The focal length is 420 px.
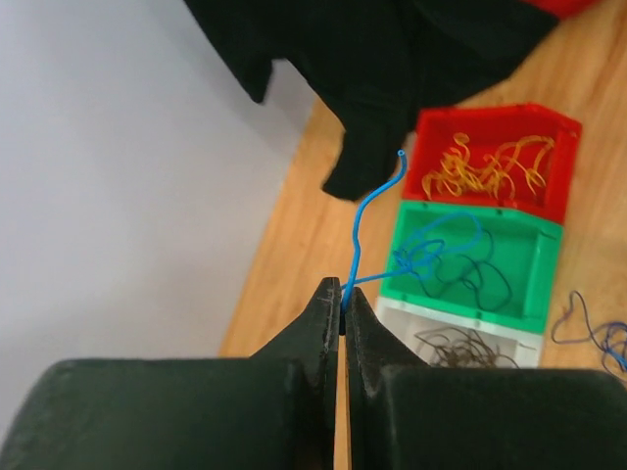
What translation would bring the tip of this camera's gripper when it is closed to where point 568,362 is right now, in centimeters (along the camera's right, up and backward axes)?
(26.5, -11.8, -28.4)

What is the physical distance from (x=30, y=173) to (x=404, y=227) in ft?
1.439

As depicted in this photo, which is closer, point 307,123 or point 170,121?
point 170,121

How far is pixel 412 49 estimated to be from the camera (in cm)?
57.4

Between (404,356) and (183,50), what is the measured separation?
1.989ft

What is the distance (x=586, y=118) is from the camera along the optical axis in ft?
1.563

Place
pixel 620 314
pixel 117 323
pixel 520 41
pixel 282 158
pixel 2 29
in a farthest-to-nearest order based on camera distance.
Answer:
pixel 282 158, pixel 117 323, pixel 520 41, pixel 2 29, pixel 620 314

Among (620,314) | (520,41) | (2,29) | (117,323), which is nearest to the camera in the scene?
(620,314)

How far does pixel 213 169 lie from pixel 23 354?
1.139ft

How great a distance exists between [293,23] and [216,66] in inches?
6.61

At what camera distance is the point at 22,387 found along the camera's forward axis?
56.3 cm

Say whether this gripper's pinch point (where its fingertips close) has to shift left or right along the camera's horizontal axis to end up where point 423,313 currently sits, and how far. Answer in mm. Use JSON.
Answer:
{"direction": "right", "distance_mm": 113}

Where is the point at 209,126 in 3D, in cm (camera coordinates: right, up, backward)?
(-15.4, 16.1, -64.3)

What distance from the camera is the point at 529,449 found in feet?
0.094

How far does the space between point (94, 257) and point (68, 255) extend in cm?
3.2

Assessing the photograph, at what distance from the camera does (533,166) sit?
0.474m

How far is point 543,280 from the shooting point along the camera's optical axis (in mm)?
433

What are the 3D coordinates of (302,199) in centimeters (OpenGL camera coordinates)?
(-1.8, 6.1, -73.2)

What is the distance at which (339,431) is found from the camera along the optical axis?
6.4 centimetres

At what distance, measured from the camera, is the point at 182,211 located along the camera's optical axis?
652mm

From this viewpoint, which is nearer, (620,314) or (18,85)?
(620,314)

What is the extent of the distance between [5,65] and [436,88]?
0.516m

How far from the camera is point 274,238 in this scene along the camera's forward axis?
751mm

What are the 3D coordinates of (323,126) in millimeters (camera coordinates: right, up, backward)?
(19, 189, -740)

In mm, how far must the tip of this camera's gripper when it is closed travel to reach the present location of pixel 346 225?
515

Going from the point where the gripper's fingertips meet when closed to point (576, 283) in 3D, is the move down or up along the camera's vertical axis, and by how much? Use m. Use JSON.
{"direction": "down", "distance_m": 0.034}
